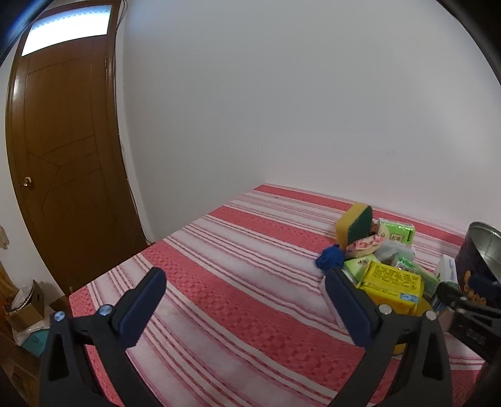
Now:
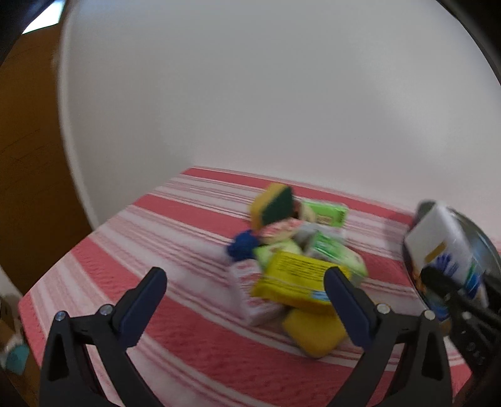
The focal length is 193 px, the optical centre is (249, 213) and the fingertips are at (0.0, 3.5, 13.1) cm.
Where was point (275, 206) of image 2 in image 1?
[358, 224]
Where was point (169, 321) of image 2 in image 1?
[265, 326]
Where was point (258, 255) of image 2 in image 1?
[348, 267]
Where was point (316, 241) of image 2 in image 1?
[399, 255]
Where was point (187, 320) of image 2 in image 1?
[285, 324]
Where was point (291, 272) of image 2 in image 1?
[383, 279]
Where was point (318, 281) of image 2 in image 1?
[404, 286]
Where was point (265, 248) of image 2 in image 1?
[354, 261]
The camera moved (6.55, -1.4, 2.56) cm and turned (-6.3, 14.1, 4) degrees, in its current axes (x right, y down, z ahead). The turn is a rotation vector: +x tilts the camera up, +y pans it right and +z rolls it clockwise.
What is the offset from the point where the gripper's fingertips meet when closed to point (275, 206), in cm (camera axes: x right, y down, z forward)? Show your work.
Match in image 1: (358, 224)
Lens distortion: too large to triangulate
Estimated depth ≈ 27.7 cm
Right of the camera = (x - centre x) × depth / focal length = (275 - 249) × 27.7 / 193 = 3.7 cm
Down from the camera = (y - centre y) × depth / focal length = (206 - 213) × 27.7 / 193 = -1.0 cm
From the fingertips = (right, down, depth) - fingertips = (3.7, -1.0, 27.7) - (0.0, 3.5, 13.1) = (3.7, -4.5, 14.6) cm
If I closed now, would that point be between the fingertips? no
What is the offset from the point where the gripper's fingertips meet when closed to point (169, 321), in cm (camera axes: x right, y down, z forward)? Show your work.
Match in image 1: (265, 326)
Lens distortion: too large to triangulate
Estimated depth ≈ 17.6 cm
Right of the camera ≈ -8.8 cm
Down from the camera ≈ 12.0 cm
From the fingertips = (right, down, depth) - fingertips = (-8.8, 12.0, 17.6) - (0.0, 3.5, 13.1) = (-8.8, 8.5, 4.5) cm
If I closed now, would that point be between the fingertips? no
